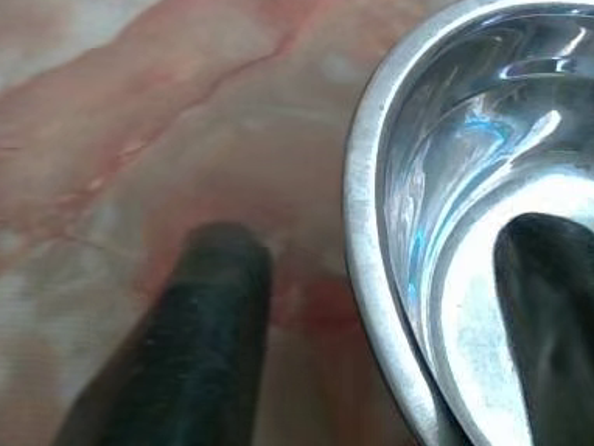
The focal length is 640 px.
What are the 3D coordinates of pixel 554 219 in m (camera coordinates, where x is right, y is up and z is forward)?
(0.039, 0.000, 0.093)

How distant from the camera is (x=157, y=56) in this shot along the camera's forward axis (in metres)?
0.178

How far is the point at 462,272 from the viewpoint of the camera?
15.7cm

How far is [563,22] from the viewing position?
0.146 meters

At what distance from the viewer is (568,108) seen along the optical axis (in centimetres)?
16.2

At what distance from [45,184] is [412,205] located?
0.084 meters

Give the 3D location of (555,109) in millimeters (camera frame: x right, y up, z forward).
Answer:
(68, 30, 162)

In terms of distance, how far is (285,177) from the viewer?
160 mm

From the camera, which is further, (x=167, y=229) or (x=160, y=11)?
(x=160, y=11)

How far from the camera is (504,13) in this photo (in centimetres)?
14.0

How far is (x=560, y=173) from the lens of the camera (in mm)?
171

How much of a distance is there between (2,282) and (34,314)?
0.010m

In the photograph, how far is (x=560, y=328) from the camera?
78mm

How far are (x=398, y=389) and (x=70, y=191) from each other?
0.099 meters

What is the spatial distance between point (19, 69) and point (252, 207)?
0.234ft

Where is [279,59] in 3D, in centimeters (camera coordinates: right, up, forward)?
(-0.5, 4.7, 18.4)

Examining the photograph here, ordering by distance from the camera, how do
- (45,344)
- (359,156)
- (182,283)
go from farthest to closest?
(45,344) > (359,156) > (182,283)

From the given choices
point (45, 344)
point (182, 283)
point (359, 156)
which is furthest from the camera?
point (45, 344)

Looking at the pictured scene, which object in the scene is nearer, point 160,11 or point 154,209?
point 154,209

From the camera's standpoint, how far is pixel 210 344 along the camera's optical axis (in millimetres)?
69

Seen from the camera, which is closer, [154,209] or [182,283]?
[182,283]
